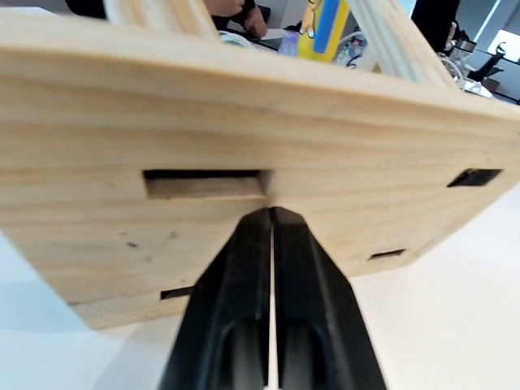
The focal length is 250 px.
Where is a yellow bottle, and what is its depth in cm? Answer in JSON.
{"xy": [323, 19], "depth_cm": 44.9}
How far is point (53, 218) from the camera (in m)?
0.070
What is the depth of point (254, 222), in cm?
8.1
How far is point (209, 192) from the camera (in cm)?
8.3
